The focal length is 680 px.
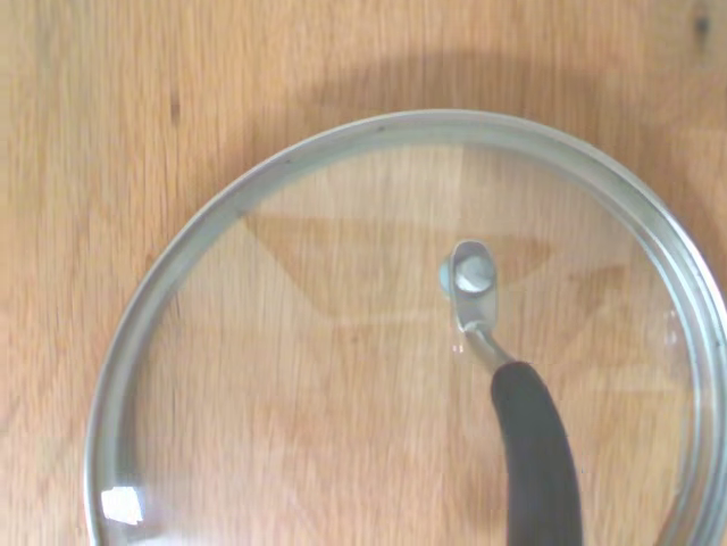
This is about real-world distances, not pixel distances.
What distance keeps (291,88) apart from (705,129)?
112 millimetres

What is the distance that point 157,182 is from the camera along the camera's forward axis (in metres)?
0.172

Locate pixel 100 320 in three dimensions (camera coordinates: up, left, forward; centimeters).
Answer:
(-1.1, 7.0, 17.6)

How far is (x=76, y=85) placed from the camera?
0.544ft

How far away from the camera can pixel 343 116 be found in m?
0.174

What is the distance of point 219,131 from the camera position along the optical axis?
0.171m

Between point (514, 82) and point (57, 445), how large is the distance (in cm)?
15.1

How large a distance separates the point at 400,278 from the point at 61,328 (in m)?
0.088

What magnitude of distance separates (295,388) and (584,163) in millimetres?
98

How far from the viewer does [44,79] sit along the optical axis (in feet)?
0.541

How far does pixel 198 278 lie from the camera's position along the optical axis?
17.9 cm

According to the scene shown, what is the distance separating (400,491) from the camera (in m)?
0.191

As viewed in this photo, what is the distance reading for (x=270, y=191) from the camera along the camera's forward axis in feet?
0.587

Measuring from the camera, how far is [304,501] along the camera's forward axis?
0.619 ft

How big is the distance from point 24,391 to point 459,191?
124 mm

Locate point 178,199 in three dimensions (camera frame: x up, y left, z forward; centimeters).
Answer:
(2.0, 4.9, 17.3)

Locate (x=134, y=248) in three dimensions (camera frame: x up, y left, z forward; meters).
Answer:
(0.007, 0.060, 0.173)

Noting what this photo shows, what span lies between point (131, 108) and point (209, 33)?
2.7cm
